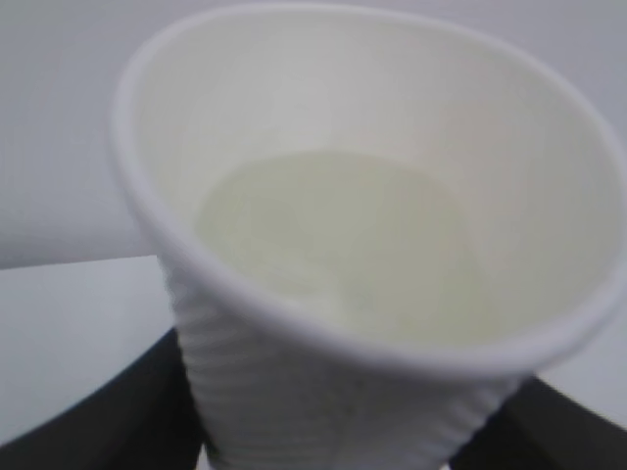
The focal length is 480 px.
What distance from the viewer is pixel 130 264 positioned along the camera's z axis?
277 mm

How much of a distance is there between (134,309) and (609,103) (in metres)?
0.314

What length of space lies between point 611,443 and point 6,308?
264mm

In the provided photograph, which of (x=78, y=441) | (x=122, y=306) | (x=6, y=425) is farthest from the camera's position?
(x=122, y=306)

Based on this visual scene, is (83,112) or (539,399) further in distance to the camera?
(83,112)

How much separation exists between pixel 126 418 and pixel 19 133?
0.213 meters

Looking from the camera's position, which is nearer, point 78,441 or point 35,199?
point 78,441

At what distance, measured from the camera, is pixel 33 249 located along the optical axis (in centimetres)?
27.9

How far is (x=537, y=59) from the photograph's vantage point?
27.7 centimetres

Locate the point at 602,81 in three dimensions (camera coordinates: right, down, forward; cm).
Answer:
(17.8, -8.5, 30.0)

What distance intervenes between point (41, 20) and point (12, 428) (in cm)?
16.9

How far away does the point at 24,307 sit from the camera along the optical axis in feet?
0.806

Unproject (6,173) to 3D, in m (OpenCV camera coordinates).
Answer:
(-0.156, -0.023, 0.247)

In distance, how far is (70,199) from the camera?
10.43 inches

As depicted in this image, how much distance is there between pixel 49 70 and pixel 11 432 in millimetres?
155

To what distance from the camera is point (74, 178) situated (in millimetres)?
258

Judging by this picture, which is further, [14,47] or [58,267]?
[58,267]

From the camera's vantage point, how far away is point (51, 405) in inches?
8.00

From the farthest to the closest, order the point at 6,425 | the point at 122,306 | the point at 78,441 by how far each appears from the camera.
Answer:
the point at 122,306 → the point at 6,425 → the point at 78,441

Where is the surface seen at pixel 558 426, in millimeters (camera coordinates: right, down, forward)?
(35, 30, 70)

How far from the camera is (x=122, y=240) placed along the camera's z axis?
290mm

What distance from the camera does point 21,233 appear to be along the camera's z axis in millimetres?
271

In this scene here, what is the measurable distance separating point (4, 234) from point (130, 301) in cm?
8.4
